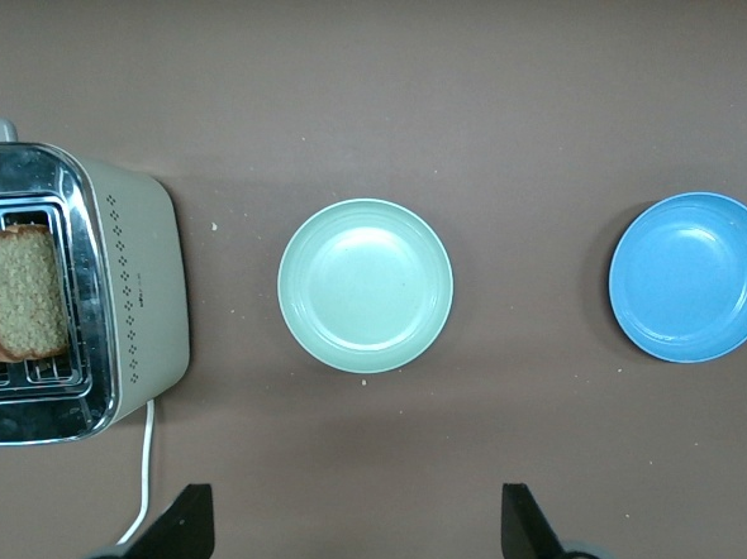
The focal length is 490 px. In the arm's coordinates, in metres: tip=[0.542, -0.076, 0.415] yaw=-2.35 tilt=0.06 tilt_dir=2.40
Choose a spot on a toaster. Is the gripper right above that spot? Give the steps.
Toaster: pixel (109, 215)
Where the gripper would land: (380, 310)
Error right in the image: about -0.226 m
Error up in the image: about 0.107 m
Image right, in the arm's axes = (cos(yaw), sin(yaw)) = (cos(-2.35), sin(-2.35)) = (-0.703, -0.711)
Image up, in the arm's axes = (-sin(yaw), cos(yaw)) = (0.711, -0.703)
Move = error right * image right + error up * image up = -0.226 * (-0.703, -0.711) + 0.107 * (0.711, -0.703) = (0.235, 0.085) m
Goal = tip + move = (0.542, -0.076) + (0.235, 0.085) = (0.777, 0.009) m
Length of the move = sqrt(0.235^2 + 0.085^2) = 0.250 m
Lined up (within 0.02 m)? 0.250 >= 0.02, so no
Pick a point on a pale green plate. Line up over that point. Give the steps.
Pale green plate: pixel (365, 268)
Where the gripper would land: (380, 310)
Error right in the image: about -0.017 m
Error up in the image: about 0.048 m
Image right, in the arm's axes = (cos(yaw), sin(yaw)) = (cos(-2.35), sin(-2.35)) = (-0.703, -0.711)
Image up, in the arm's axes = (-sin(yaw), cos(yaw)) = (0.711, -0.703)
Move = error right * image right + error up * image up = -0.017 * (-0.703, -0.711) + 0.048 * (0.711, -0.703) = (0.046, -0.022) m
Goal = tip + move = (0.542, -0.076) + (0.046, -0.022) = (0.588, -0.098) m
Length of the move = sqrt(0.046^2 + (-0.022)^2) = 0.051 m
Lined up already (within 0.02 m)? 0.051 >= 0.02, so no
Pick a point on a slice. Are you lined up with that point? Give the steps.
Slice: pixel (24, 321)
Where the gripper would land: (380, 310)
Error right in the image: about -0.273 m
Error up in the image: about 0.026 m, after correcting for the viewing angle (in raw pixels, the point is below the landing spot)
Image right, in the arm's axes = (cos(yaw), sin(yaw)) = (cos(-2.35), sin(-2.35)) = (-0.703, -0.711)
Image up, in the arm's axes = (-sin(yaw), cos(yaw)) = (0.711, -0.703)
Move = error right * image right + error up * image up = -0.273 * (-0.703, -0.711) + 0.026 * (0.711, -0.703) = (0.210, 0.176) m
Goal = tip + move = (0.542, -0.076) + (0.210, 0.176) = (0.752, 0.100) m
Length of the move = sqrt(0.210^2 + 0.176^2) = 0.274 m
Lined up (within 0.02 m)? 0.274 >= 0.02, so no
